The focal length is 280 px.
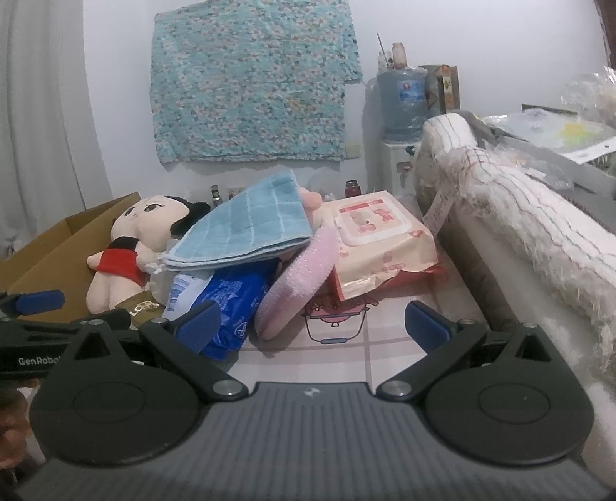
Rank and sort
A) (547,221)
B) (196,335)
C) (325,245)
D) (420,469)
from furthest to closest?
(325,245) > (547,221) > (196,335) > (420,469)

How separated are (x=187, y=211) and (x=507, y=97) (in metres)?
1.924

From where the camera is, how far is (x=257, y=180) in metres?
1.831

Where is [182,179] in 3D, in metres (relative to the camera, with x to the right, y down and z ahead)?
(-0.907, -0.389, 1.842)

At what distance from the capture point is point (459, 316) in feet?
0.816

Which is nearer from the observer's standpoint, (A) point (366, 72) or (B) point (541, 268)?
(B) point (541, 268)

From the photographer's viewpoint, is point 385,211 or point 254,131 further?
point 254,131

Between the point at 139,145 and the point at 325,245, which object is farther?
the point at 139,145

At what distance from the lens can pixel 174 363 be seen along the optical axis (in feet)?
0.206

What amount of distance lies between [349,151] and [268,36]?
0.878 m

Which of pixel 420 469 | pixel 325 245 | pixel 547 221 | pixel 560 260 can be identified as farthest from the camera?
pixel 325 245

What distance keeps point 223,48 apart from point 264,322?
1.792 metres

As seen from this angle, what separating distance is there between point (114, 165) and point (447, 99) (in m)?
1.880

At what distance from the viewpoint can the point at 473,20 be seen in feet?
3.998

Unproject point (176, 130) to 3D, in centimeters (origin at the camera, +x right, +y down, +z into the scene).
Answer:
(-90.3, -69.1, 167.0)

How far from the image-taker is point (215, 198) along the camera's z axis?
5.876ft

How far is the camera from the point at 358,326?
272 mm

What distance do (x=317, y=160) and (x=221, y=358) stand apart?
1.630 m

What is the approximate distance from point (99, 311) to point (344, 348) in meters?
0.331

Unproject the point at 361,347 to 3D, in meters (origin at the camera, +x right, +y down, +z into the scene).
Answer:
(0.043, 0.101, 0.246)

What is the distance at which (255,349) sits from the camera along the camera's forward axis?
258 mm

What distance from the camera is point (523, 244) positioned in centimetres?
17.6

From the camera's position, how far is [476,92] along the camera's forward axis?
141.6cm
